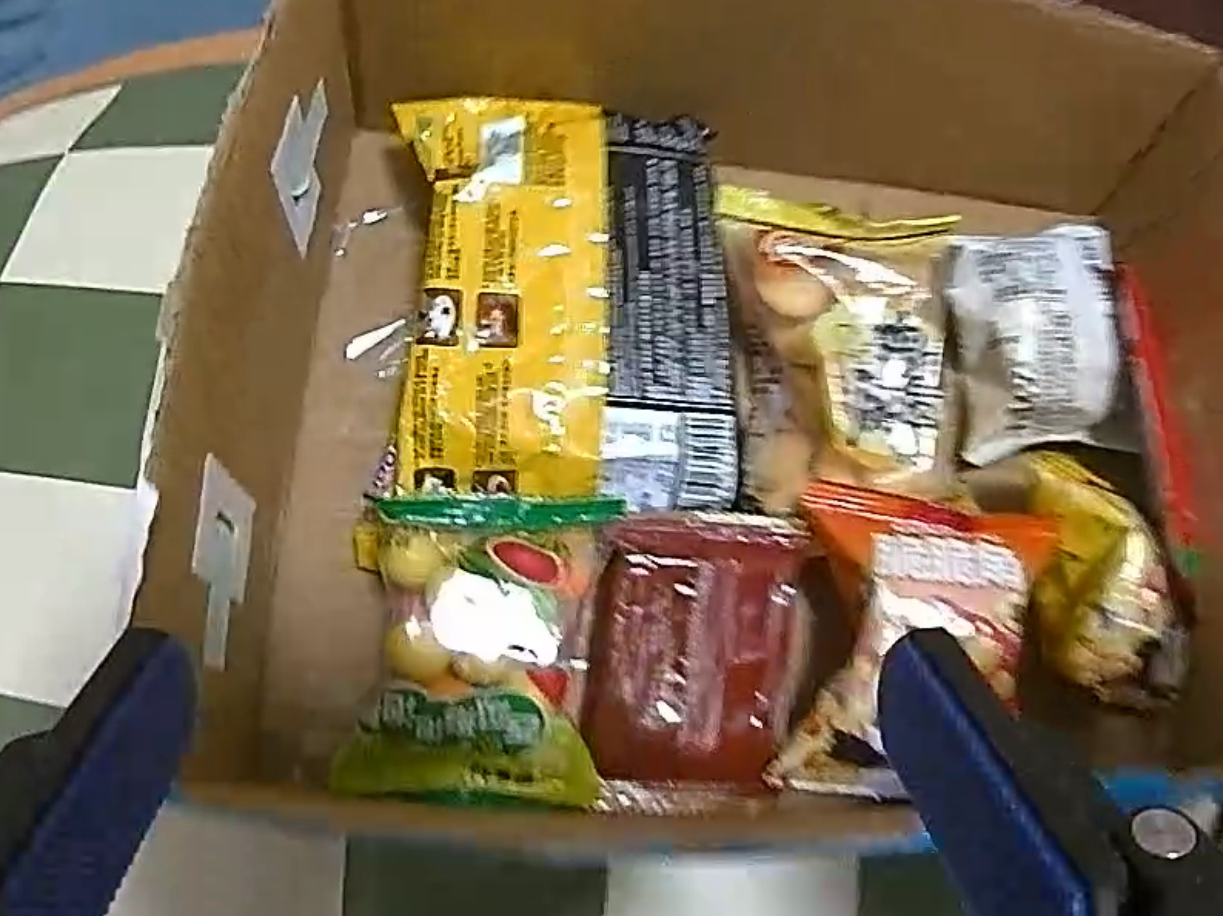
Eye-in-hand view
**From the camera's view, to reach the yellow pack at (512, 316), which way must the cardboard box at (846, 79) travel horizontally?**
Left

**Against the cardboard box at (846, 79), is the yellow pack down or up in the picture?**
Down

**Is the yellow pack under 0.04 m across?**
No

